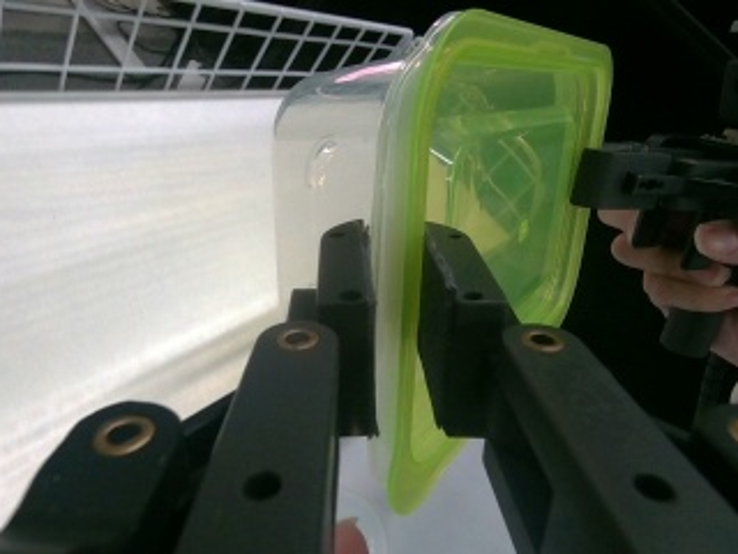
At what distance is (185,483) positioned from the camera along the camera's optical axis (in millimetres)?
61

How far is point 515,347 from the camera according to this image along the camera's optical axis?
7.6 centimetres

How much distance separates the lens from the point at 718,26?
0.99 m

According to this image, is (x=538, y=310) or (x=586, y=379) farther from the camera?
(x=538, y=310)

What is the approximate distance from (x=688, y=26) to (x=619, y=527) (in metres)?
1.24

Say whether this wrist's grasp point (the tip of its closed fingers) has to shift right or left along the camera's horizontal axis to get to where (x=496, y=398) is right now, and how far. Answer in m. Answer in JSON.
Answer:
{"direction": "right", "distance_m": 0.019}

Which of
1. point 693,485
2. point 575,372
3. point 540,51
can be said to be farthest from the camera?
point 540,51

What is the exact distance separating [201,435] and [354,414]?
0.093 ft

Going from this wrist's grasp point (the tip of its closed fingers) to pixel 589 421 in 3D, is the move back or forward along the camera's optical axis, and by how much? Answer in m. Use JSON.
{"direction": "back", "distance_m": 0.047}

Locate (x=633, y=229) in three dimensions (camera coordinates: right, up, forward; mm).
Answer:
(132, 24, 252)

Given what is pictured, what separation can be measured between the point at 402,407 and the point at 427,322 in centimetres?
2.4

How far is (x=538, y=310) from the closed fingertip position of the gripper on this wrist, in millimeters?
136

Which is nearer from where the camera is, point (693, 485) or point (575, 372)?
point (693, 485)

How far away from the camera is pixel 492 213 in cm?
19.3

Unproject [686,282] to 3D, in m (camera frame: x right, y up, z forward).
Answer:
(0.156, -0.003, 0.249)

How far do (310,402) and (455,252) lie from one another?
4.8cm

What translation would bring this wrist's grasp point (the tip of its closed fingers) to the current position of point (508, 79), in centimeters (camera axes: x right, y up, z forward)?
(4.6, 6.3, 6.5)

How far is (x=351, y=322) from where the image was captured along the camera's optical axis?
8.3 cm

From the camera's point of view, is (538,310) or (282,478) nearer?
(282,478)

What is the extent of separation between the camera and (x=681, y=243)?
0.24 meters

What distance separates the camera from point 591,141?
0.21 meters

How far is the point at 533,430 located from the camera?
0.06 m

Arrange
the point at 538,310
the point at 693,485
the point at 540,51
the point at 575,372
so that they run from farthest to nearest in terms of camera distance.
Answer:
1. the point at 538,310
2. the point at 540,51
3. the point at 575,372
4. the point at 693,485

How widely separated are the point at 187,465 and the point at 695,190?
0.22 m

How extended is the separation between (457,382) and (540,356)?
1.7 centimetres

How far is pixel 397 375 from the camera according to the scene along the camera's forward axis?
109 mm

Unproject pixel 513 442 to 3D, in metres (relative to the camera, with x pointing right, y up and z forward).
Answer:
(0.022, -0.025, 0.077)
